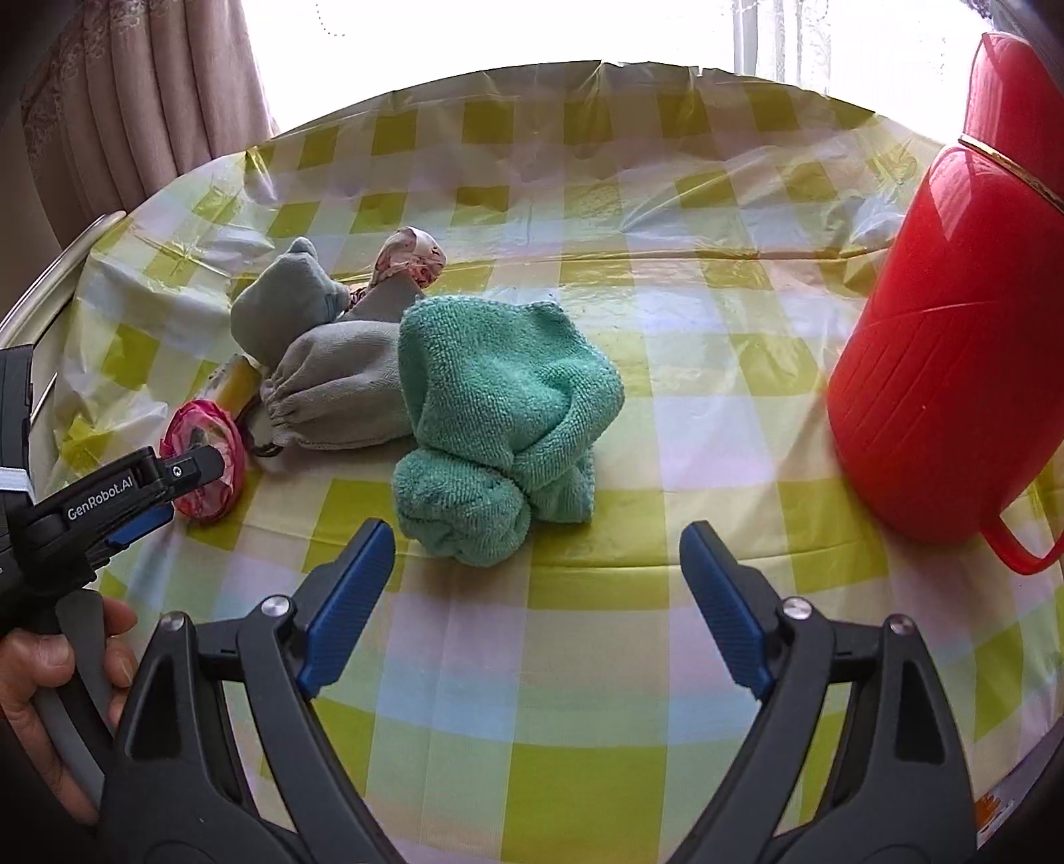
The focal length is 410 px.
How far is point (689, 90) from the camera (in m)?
0.314
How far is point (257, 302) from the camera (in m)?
0.216
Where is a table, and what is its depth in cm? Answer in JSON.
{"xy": [598, 664], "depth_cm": 13.0}
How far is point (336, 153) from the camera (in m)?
0.378
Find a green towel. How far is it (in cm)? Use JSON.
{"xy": [505, 425], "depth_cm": 13.9}
